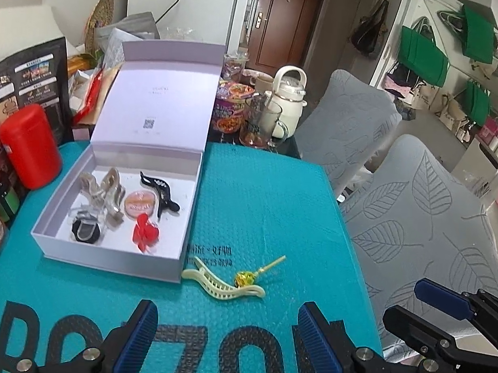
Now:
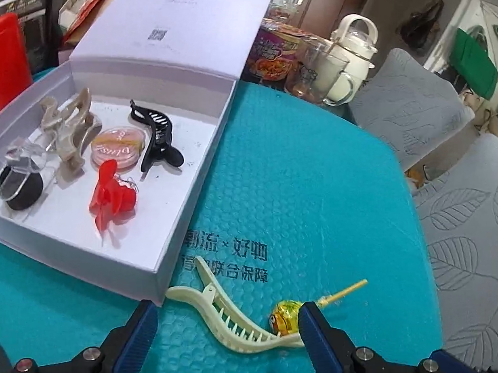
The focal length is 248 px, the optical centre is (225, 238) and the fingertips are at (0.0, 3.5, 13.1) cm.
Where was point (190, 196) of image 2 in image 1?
[187, 228]
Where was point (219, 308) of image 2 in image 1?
[208, 277]
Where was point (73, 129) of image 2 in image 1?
[113, 196]
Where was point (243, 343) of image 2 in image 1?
[221, 292]
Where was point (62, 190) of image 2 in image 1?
[113, 232]
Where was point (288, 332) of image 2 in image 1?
[243, 285]
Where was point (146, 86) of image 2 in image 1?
[146, 160]
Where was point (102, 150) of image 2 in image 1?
[132, 207]
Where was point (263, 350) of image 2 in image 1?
[233, 297]
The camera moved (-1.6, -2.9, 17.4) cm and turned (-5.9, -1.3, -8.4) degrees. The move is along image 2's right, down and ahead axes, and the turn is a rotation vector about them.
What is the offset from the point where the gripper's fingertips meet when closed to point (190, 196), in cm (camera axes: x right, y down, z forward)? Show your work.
Match in image 1: (187, 228)
Lens distortion: small
With the camera's turn undone = (187, 228) rotated by (5.9, 1.3, 8.4) degrees = (196, 197)
Disparity in x = 196 - 190 = 6 px, too small to triangulate
Depth ~ 14.6 cm
Right of the camera = (x - centre x) * depth / focal length = (190 - 225) * 14.6 / 248 = -2.1 cm
Down from the camera = (y - centre y) * depth / focal length = (196 - 238) * 14.6 / 248 = -2.5 cm
From the fingertips = (right, down, depth) - fingertips = (-2.1, -2.5, 14.6) - (0.0, 3.5, 13.1) = (-2.1, -6.0, 1.5) cm
Would closing now pinch that exact spot? no
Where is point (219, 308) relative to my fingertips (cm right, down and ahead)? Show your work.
Match in image 1: (208, 277)
Lens distortion: small
With the camera's turn undone = (208, 277) rotated by (5.9, 1.3, 8.4) degrees = (210, 249)
Disparity in y = 249 - 308 = -59 px
Pixels from centre = 249 - 238 = 11 px
Depth = (focal length * move down - pixels from centre * move ahead) / disparity = (248 * (-2.9) - 11 * 17.4) / (-59) = (-719.2 - 191.4) / (-59) = -910.6 / (-59) = 15.4 cm
Right of the camera = (x - centre x) * depth / focal length = (219 - 225) * 15.4 / 248 = -0.4 cm
Down from the camera = (y - centre y) * depth / focal length = (308 - 238) * 15.4 / 248 = 4.3 cm
From the fingertips = (right, down, depth) - fingertips = (-0.4, 4.3, 15.4) - (0.0, 3.5, 13.1) = (-0.4, 0.8, 2.3) cm
Would closing now pinch that exact spot? no
